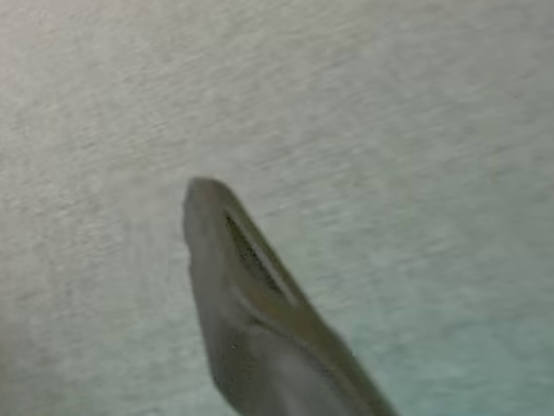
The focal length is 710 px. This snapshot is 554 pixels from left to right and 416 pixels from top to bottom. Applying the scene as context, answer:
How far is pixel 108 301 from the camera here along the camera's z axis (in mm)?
155

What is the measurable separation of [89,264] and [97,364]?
0.086 ft

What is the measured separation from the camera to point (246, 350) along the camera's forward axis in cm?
8.3

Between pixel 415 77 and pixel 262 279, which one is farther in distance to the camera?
pixel 415 77

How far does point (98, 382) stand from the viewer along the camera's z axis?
143mm

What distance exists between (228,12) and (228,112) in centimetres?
4.5

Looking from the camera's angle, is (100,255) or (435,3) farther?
(435,3)

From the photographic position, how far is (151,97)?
197mm

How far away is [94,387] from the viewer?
0.14 meters

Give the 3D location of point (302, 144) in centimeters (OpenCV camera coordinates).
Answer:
(0.5, -1.4, 17.3)

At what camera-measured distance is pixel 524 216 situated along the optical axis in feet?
0.49

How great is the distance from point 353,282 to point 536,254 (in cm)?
3.0

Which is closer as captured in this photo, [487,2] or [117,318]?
[117,318]

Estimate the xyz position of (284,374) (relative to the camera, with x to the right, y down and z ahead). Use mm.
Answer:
(0, 17, 79)

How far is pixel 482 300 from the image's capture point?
0.463ft

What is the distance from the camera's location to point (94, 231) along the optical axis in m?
0.17

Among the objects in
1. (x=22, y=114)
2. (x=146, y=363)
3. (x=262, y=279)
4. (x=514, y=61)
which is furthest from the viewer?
(x=22, y=114)

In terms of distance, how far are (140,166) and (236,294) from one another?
100 millimetres

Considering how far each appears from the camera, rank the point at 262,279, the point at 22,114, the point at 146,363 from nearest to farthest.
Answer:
the point at 262,279, the point at 146,363, the point at 22,114

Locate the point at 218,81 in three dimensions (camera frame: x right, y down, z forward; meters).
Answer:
(-0.015, -0.034, 0.194)

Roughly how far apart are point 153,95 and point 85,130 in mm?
21

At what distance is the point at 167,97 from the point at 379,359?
0.09m

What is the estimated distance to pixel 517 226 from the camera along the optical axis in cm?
14.9
